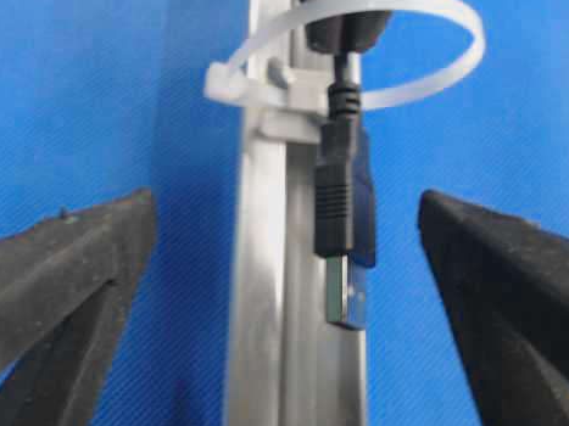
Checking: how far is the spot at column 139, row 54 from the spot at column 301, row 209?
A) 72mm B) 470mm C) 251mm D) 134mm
A
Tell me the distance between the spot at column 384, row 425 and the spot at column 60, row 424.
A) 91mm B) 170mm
A
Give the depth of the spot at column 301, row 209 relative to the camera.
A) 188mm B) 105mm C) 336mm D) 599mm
A
